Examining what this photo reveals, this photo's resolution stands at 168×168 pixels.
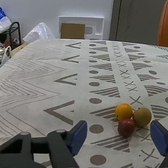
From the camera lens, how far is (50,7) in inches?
60.30

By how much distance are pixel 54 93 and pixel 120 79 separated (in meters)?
0.125

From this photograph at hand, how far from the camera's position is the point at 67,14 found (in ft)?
5.101

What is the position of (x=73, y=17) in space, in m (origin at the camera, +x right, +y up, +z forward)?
(-0.129, 0.651, 1.535)

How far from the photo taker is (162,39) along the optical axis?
587 millimetres

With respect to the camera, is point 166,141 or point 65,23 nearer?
point 166,141

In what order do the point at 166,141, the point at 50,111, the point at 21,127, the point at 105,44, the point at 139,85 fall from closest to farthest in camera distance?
the point at 166,141
the point at 21,127
the point at 50,111
the point at 139,85
the point at 105,44

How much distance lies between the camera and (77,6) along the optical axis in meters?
1.505

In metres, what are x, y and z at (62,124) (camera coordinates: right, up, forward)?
(-0.029, -0.053, 0.215)

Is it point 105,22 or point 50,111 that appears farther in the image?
point 105,22

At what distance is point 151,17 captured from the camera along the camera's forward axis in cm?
145.5

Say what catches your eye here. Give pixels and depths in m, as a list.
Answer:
- counter (32, 87): 0.281 m
- brown-green fruit (142, 117): 0.202 m

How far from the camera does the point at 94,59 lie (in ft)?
1.211

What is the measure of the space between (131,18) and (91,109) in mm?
1504

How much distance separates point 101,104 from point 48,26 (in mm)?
1581

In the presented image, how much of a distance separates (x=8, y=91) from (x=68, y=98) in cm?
11.2

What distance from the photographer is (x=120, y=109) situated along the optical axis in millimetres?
212

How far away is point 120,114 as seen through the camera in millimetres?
211
